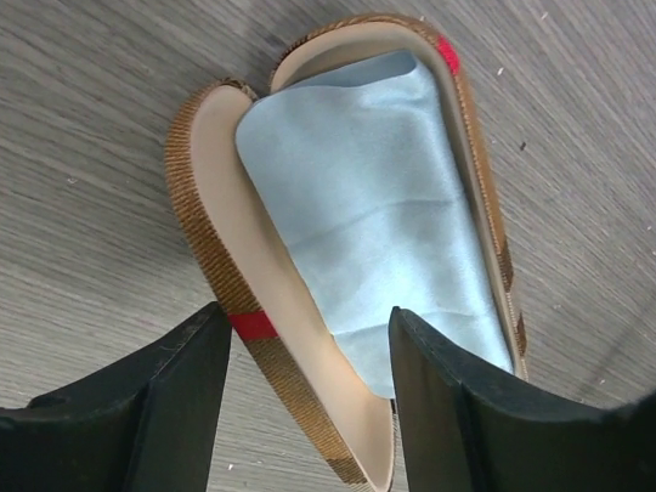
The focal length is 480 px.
Question: Which has more distance from the camera: the point at 548,452 or the point at 391,205?
Answer: The point at 391,205

Question: Compare the depth of the point at 153,55 and the light blue wiping cloth at 363,210; which is closer to the camera?
Answer: The point at 153,55

Question: what depth is the point at 505,277 at
Answer in metres.
Answer: Around 0.155 m

Question: The point at 555,113 vs the point at 360,185: how much deeper into the scene is the first? Answer in metres.
Answer: Around 0.059 m

Question: Along the viewing direction, how far away is the point at 383,242? Answer in metres.
Answer: Around 0.164 m

Question: How far are the light blue wiping cloth at 363,210 and the point at 548,452 from each other? Answer in metres.
Answer: Around 0.114 m

Question: The point at 505,277 to the point at 555,113, how far? Answer in metres.
Answer: Around 0.099 m

